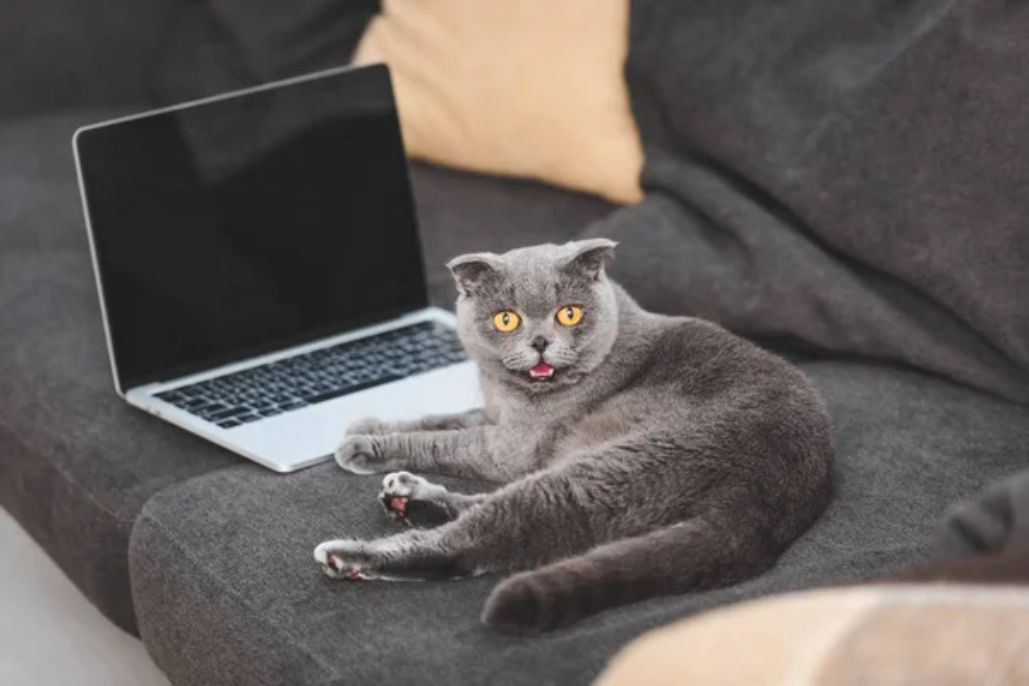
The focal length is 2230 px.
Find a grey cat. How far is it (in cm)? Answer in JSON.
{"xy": [592, 450], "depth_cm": 145.2}
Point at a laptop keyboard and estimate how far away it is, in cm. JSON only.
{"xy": [318, 374], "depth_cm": 171.6}
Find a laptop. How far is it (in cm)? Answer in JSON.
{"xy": [268, 268], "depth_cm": 176.8}
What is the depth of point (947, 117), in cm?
162.6
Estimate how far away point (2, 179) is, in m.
2.178
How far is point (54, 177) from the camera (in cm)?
218.8
